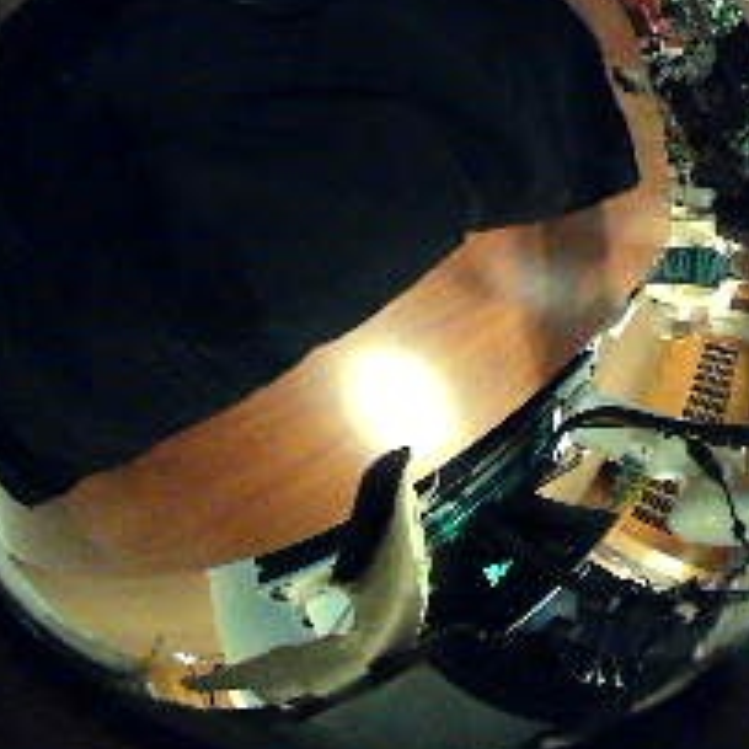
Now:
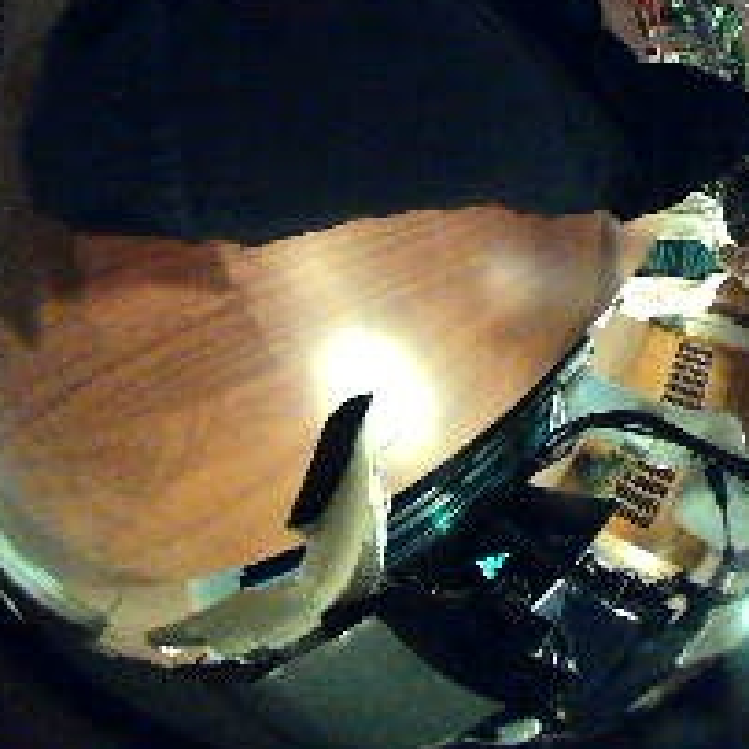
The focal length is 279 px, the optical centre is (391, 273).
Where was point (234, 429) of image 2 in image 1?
[256, 442]
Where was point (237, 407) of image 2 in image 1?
[259, 427]
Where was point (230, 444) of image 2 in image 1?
[253, 453]
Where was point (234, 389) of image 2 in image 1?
[256, 414]
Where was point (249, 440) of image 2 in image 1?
[267, 450]
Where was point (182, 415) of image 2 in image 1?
[220, 433]
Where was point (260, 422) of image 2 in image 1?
[274, 437]
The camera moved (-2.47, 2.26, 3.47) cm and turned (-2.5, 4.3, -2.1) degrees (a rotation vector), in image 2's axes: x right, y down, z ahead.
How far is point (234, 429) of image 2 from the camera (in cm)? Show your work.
Match in image 1: (256, 442)
Lens distortion: too large to triangulate
Depth by eye ~ 8.5 cm
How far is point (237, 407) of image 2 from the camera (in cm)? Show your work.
Match in image 1: (259, 427)
Lens distortion: too large to triangulate
Depth by eye ~ 8.5 cm
